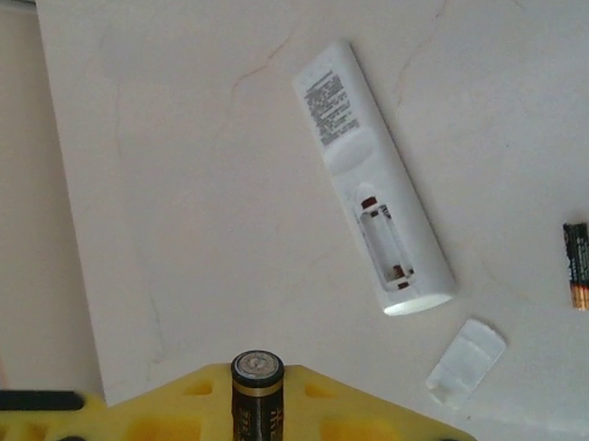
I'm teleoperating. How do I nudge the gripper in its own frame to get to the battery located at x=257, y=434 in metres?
Left: 0.001 m, down: 0.001 m, back: 0.010 m.
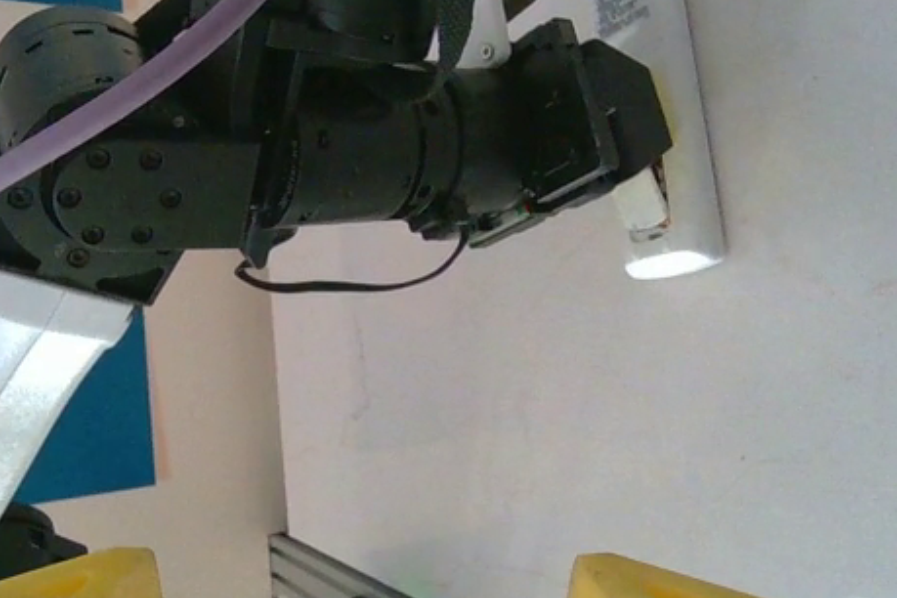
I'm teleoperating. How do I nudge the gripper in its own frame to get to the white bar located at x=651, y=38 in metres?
Right: 0.136 m, up: 0.025 m, forward: 0.311 m.
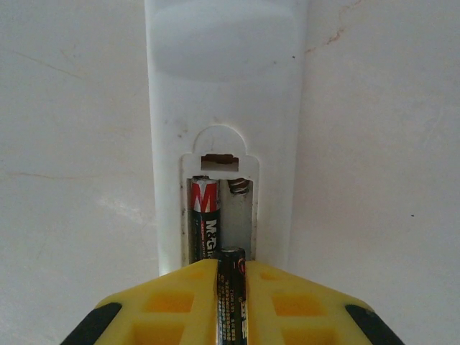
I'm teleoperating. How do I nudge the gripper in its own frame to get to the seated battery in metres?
Left: 0.009 m, up: 0.018 m, forward: 0.008 m.
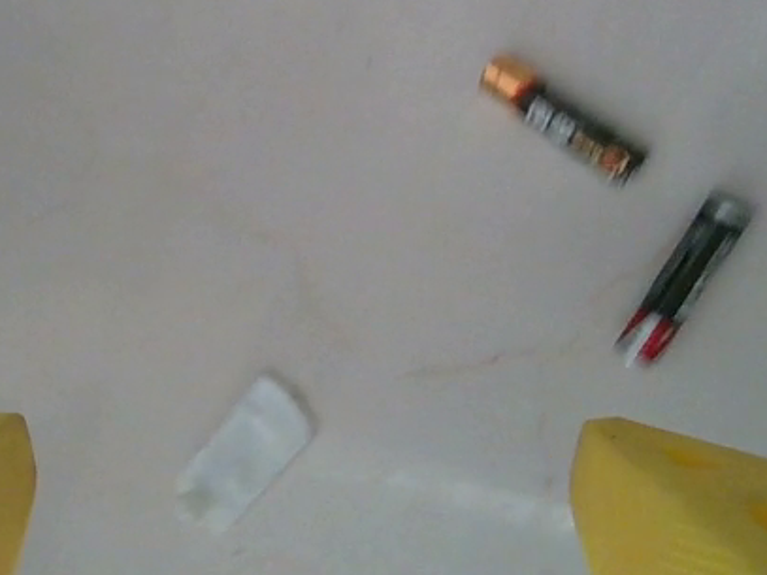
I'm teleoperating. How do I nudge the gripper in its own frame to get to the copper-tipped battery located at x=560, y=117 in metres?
Right: 0.063 m, up: 0.007 m, forward: 0.099 m.
